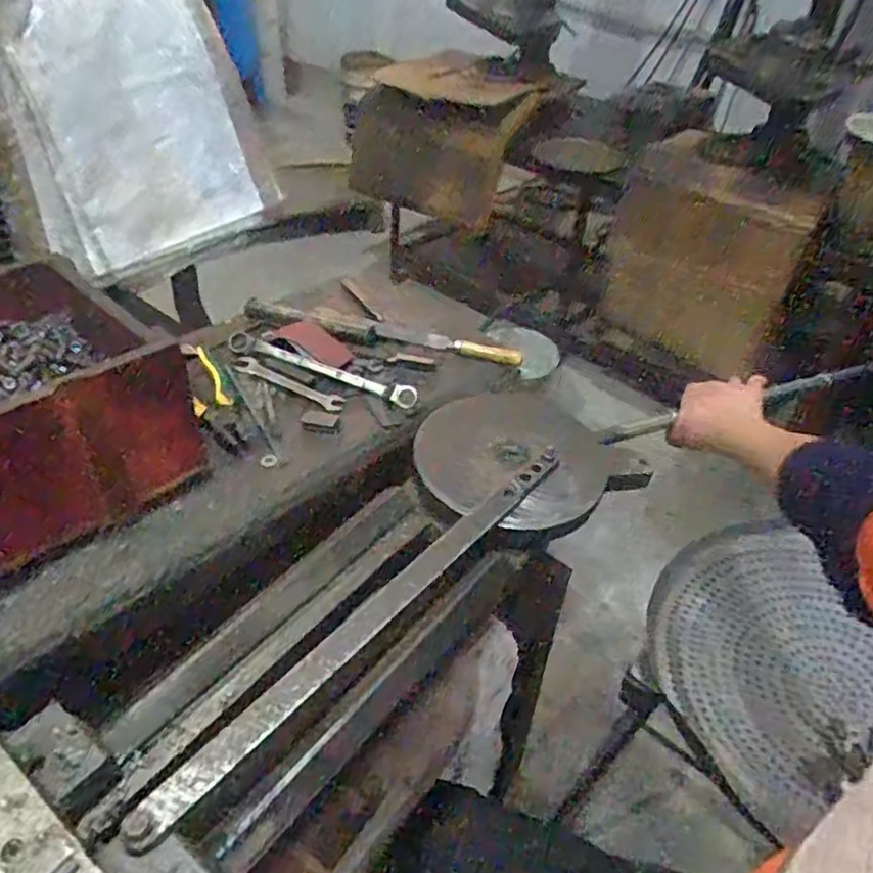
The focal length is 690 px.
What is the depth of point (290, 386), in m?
0.80
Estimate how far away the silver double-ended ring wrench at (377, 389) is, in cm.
80.4
